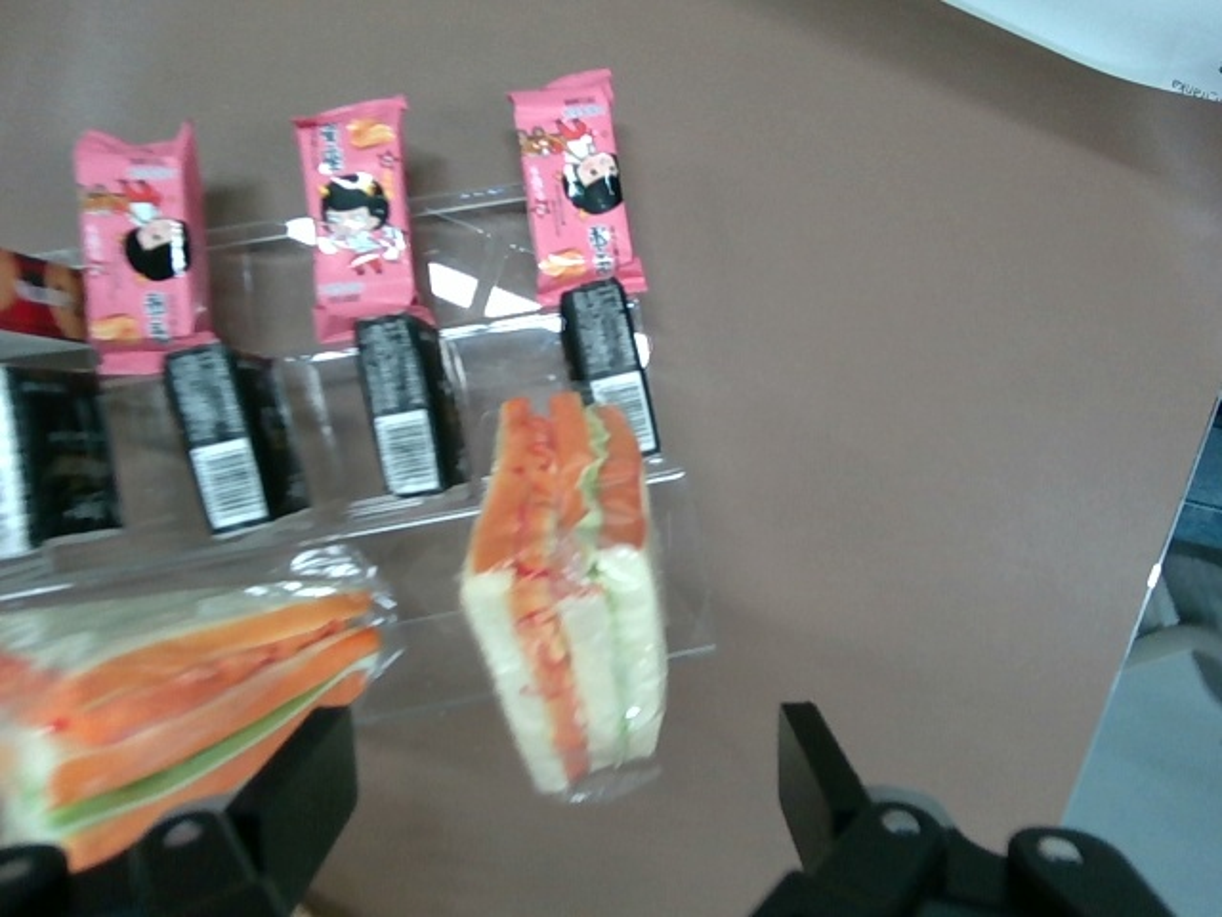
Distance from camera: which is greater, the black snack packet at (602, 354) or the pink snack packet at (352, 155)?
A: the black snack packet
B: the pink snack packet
B: the pink snack packet
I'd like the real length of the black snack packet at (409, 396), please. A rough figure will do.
3 inches
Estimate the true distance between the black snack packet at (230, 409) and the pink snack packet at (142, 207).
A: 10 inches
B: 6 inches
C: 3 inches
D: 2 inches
B: 6 inches
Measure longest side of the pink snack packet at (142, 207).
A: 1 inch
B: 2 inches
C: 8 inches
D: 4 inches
D: 4 inches
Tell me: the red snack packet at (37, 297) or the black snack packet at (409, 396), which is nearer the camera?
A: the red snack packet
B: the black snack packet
B: the black snack packet
